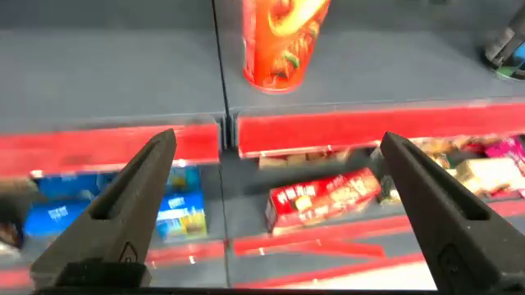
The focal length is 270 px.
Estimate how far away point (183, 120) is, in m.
0.272
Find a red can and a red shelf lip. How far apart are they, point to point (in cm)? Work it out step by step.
Red can: at (281, 25), depth: about 22.7 cm
Red shelf lip: at (95, 150), depth: about 25.5 cm
Gap across the image: about 20.5 cm
Depth gap = 25.5 - 22.7 = 2.8 cm
Total distance = sqrt(gap across the image^2 + depth gap^2) = sqrt(20.5^2 + 2.8^2) = 20.7 cm
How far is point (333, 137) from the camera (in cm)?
29.0
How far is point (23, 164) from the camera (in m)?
0.247
